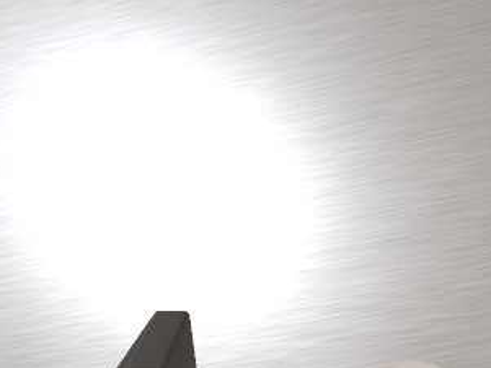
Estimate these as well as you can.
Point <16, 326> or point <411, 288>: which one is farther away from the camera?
Point <16, 326>.

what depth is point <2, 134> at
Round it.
39 cm.

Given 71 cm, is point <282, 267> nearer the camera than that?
Yep.

